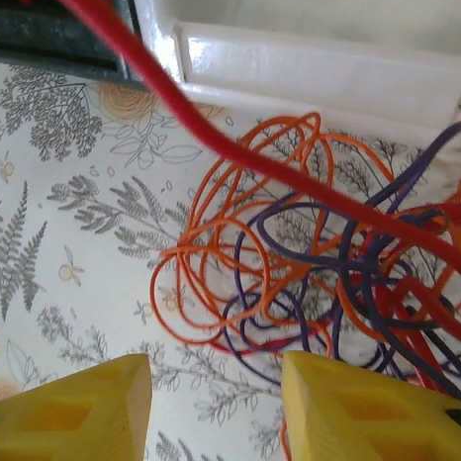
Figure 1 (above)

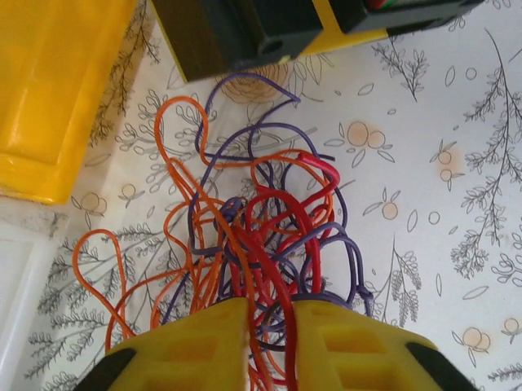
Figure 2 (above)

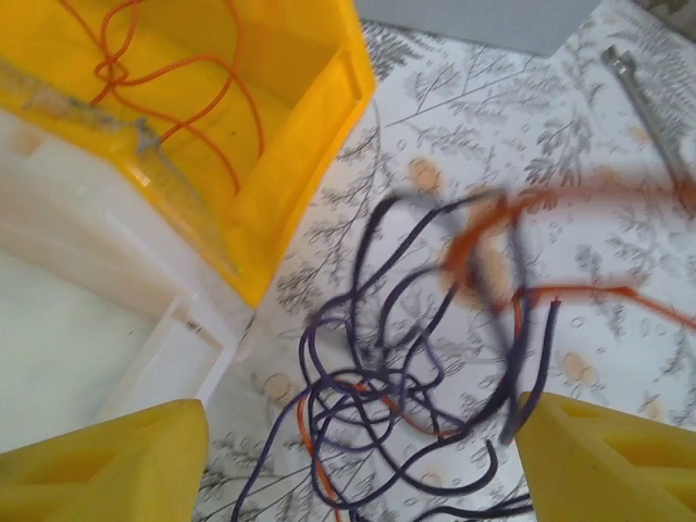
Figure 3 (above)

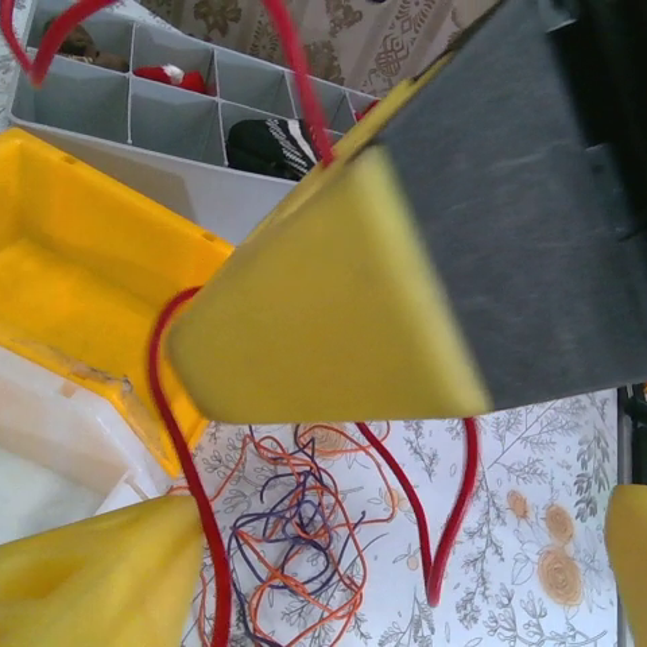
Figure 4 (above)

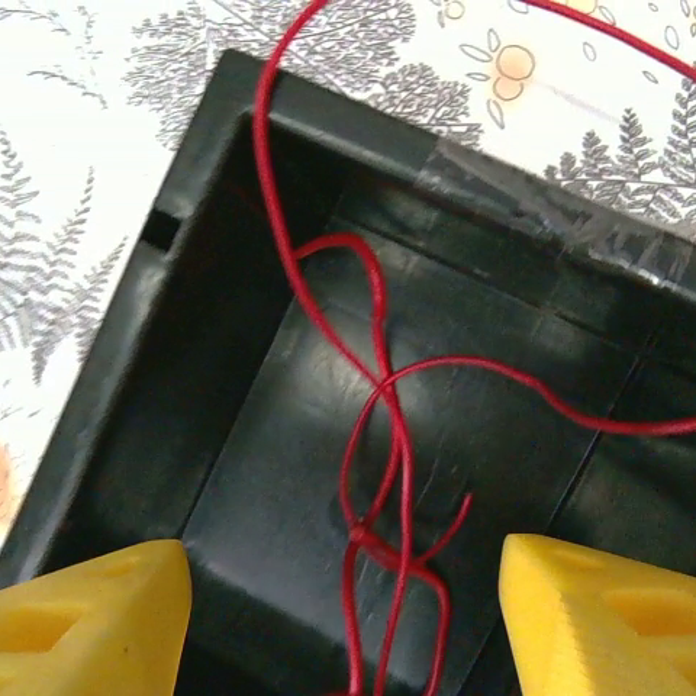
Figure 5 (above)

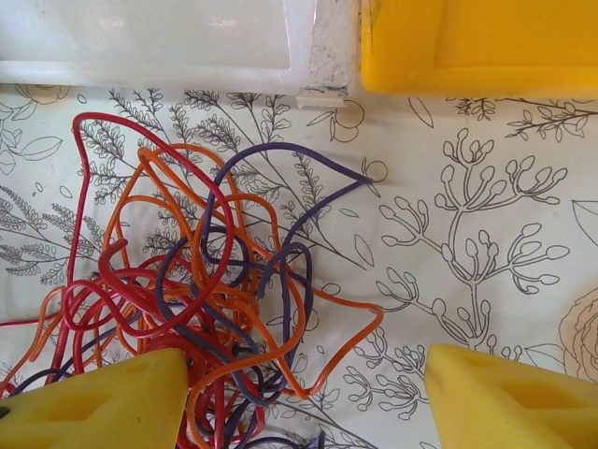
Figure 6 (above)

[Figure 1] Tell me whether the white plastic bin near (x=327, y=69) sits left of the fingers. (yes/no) no
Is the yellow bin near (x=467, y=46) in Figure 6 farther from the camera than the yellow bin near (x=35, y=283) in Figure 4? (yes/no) no
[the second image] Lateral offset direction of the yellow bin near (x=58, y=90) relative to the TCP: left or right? left
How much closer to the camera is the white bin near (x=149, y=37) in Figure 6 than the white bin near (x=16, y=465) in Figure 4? 6.8 inches
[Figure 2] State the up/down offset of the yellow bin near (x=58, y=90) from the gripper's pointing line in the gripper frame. 2.1 inches up
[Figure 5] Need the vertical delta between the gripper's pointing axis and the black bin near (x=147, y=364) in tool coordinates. 0.9 inches up
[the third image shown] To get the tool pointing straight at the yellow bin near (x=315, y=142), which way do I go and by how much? 0.6 inches left, then 1.7 inches up
